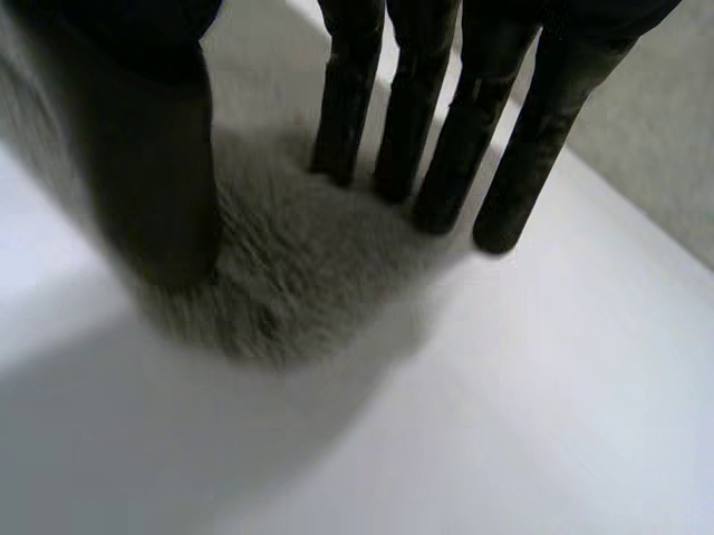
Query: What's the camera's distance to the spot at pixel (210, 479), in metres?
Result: About 0.113 metres from the camera.
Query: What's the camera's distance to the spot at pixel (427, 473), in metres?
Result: About 0.146 metres from the camera.
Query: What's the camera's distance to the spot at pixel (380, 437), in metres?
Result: About 0.145 metres from the camera.
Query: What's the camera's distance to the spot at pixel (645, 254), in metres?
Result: About 0.447 metres from the camera.
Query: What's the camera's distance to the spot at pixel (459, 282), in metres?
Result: About 0.213 metres from the camera.
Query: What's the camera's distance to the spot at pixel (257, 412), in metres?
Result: About 0.130 metres from the camera.
